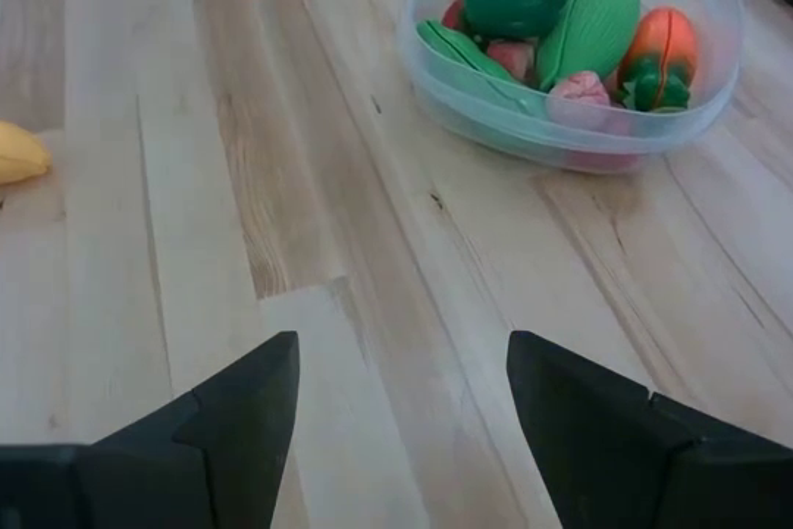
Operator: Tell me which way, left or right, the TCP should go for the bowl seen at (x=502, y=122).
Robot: Right.
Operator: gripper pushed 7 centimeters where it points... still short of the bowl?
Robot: Yes.
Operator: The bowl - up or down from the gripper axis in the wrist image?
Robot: Up.
